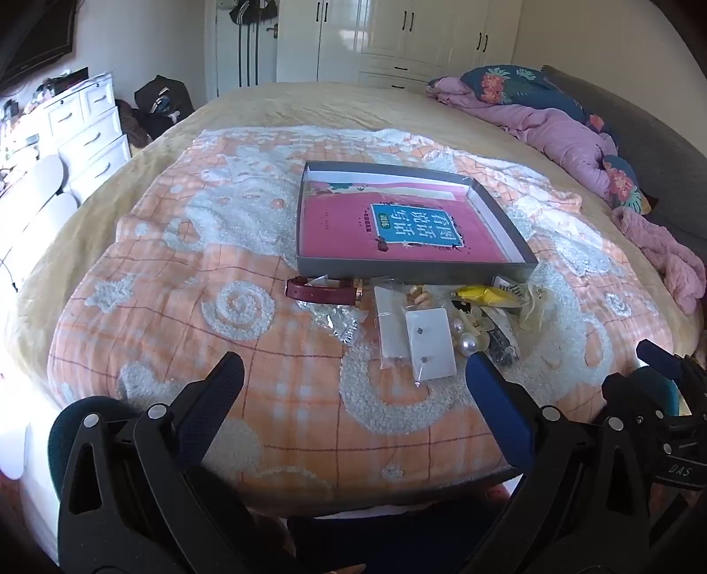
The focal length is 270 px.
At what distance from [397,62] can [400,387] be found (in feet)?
9.260

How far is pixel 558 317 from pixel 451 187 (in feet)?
0.952

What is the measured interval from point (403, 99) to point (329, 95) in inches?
16.77

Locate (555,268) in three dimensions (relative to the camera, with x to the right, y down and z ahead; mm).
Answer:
(316, -21, 339)

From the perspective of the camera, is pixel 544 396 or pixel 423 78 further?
pixel 423 78

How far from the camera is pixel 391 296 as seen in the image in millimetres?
258

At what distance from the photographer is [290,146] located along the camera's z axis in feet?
1.733

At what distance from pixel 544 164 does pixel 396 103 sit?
0.708 meters

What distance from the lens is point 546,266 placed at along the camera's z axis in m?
0.342

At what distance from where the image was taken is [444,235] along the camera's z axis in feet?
1.190

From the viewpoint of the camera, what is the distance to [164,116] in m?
1.267

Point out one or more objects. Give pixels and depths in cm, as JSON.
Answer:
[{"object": "watch", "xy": [321, 292], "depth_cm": 23.0}]

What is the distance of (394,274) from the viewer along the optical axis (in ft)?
0.917

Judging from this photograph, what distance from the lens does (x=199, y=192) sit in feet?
1.242

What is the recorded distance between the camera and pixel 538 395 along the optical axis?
21.0cm

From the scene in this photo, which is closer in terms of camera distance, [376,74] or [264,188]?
[264,188]

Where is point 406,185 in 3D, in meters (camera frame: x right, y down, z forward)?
(0.091, -0.165, 0.439)

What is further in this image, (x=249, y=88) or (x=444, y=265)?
(x=249, y=88)
